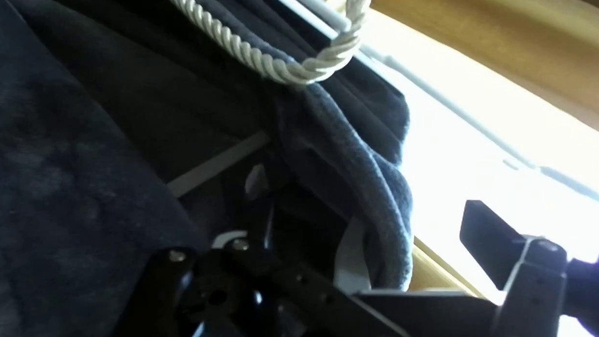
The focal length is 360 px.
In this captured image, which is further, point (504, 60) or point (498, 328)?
point (504, 60)

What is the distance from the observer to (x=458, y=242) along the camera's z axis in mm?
734

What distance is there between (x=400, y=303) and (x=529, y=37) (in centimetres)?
97.1

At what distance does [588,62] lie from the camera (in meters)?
0.769

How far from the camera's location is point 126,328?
0.262 ft

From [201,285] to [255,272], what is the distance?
0.021 meters

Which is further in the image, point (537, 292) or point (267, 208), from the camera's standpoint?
point (267, 208)

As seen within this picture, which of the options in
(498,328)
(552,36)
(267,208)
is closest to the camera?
(498,328)

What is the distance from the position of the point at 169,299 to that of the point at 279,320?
3.0cm

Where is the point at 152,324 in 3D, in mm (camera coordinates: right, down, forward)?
(-33, 36, 81)

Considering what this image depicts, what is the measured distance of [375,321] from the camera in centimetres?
7.4

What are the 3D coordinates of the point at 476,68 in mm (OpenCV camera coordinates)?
(440, -248, 891)

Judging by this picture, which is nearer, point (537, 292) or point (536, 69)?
point (537, 292)

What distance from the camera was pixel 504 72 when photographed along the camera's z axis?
854mm

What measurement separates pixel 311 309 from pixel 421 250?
2.375 feet

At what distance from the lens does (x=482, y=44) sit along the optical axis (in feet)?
2.939

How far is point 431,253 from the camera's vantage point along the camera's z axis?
2.472 feet

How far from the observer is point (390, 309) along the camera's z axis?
89mm

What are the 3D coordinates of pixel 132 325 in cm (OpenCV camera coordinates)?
(-3.8, 3.6, 8.1)

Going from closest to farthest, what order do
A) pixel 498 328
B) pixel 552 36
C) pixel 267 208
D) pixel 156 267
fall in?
pixel 498 328, pixel 156 267, pixel 267 208, pixel 552 36

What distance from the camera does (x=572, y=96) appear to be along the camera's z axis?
2.546ft

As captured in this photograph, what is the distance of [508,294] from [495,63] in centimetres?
93.7
